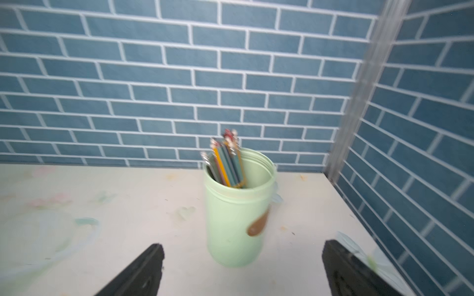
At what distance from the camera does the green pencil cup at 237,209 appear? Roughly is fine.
22 centimetres
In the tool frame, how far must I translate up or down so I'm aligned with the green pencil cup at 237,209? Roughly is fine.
7 centimetres down
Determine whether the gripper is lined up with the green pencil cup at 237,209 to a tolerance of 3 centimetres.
nope
